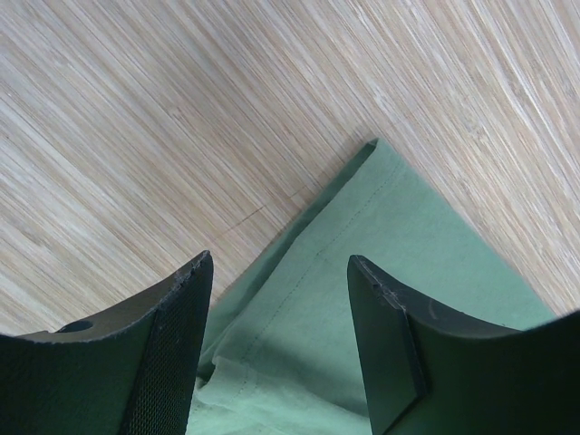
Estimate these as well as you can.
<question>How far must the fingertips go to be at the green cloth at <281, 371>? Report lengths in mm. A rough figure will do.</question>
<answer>81 millimeters.</answer>
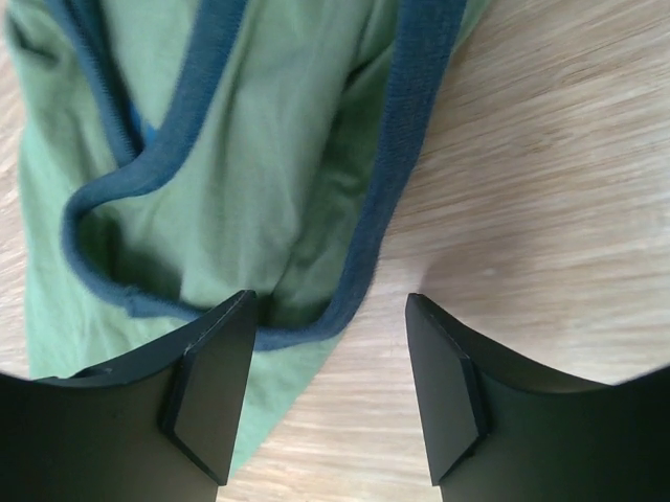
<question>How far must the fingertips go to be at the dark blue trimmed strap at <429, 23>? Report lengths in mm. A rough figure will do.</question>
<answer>93 millimeters.</answer>
